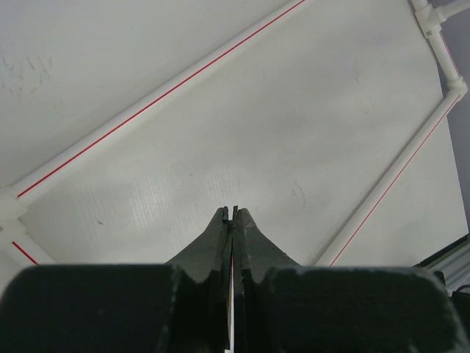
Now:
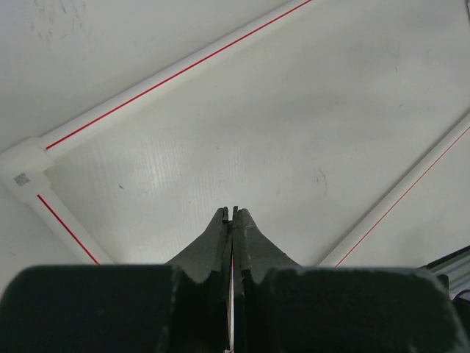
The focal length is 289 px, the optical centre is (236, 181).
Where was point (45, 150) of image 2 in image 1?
[17, 198]
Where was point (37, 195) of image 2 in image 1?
[12, 242]
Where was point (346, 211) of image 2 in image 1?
[329, 220]
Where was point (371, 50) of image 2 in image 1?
[329, 65]
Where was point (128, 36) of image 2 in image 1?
[92, 81]
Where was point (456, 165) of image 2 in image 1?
[431, 161]
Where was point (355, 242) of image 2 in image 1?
[341, 249]
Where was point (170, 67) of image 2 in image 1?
[135, 104]
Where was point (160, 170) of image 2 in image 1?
[136, 202]
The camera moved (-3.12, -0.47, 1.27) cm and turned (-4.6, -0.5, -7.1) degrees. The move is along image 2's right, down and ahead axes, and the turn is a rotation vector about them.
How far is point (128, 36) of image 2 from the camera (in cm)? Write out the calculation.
Same point in image 1: (92, 81)
Lens distortion: small
Without the rotation = (92, 81) rotated by (4.6, 0.5, 7.1) degrees = (106, 37)
Parallax in x = 106 − 128 = -22 px
Pixels from centre = 106 − 236 = -130 px
Depth = (focal length × move right − pixels from centre × move ahead) / parallax = (289 × (-3.12) − (-130) × 1.27) / (-22) = (-901.68 − (-165.1)) / (-22) = -736.58 / (-22) = 33.5 cm
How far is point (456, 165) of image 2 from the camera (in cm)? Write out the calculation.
Same point in image 1: (431, 161)
Lens distortion: small
Without the rotation = (431, 161) rotated by (4.6, 0.5, 7.1) degrees = (438, 162)
Parallax in x = 438 − 456 = -18 px
Pixels from centre = 438 − 236 = 202 px
Depth = (focal length × move right − pixels from centre × move ahead) / parallax = (289 × (-3.12) − 202 × 1.27) / (-18) = (-901.68 − 256.54) / (-18) = -1158.22 / (-18) = 64.3 cm
